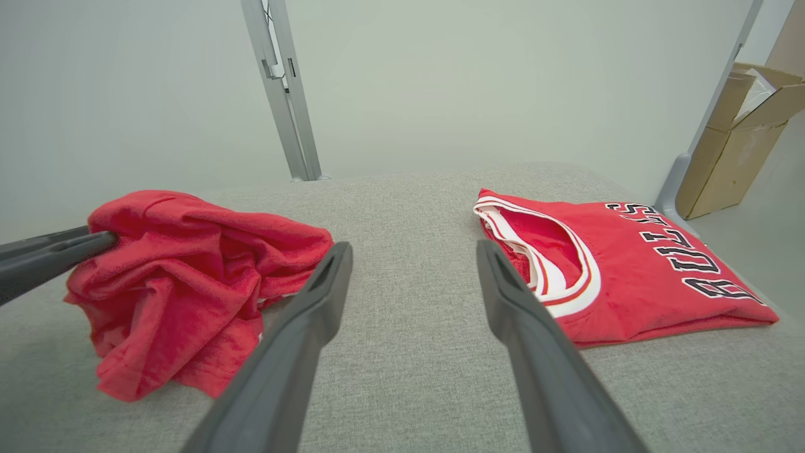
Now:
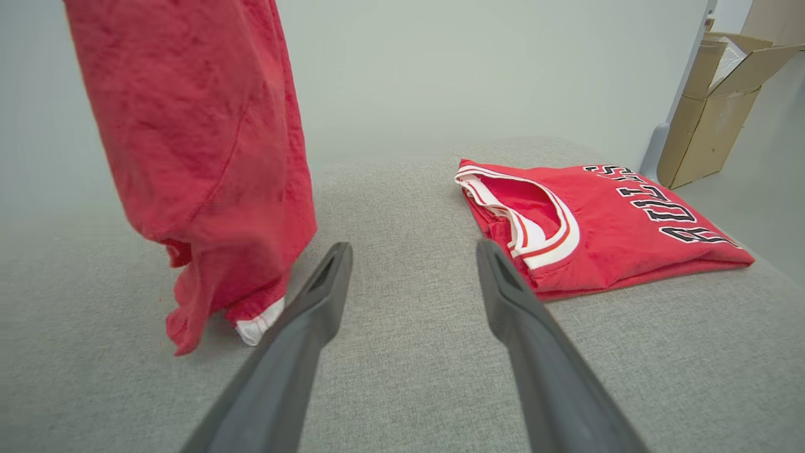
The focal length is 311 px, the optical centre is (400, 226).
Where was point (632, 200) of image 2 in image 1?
[656, 246]
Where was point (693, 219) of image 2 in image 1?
[717, 270]
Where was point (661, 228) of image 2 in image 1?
[685, 278]
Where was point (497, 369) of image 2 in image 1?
[510, 421]
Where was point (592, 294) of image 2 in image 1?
[610, 346]
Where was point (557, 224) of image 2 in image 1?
[578, 268]
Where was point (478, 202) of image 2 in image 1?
[496, 236]
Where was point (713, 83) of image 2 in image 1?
[739, 116]
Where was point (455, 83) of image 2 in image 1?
[476, 102]
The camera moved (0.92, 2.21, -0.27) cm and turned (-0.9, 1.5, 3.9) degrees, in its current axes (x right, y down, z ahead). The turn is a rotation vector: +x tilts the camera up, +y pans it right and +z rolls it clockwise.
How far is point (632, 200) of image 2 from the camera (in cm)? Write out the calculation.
In image 1: (656, 246)
Lens distortion: small
With the camera's turn undone = (656, 246) rotated by (0.9, -1.5, -3.9) degrees = (643, 224)
Parallax in y = 224 − 200 = 24 px
Pixels from centre = 224 − 226 = -2 px
Depth = (focal length × move down − pixels from centre × move ahead) / parallax = (311 × 2.21 − (-2) × (-0.27)) / 24 = (687.31 − 0.54) / 24 = 686.77 / 24 = 28.6 cm
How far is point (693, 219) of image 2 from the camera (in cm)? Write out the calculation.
In image 1: (717, 270)
Lens distortion: too large to triangulate
Depth ≈ 27.6 cm
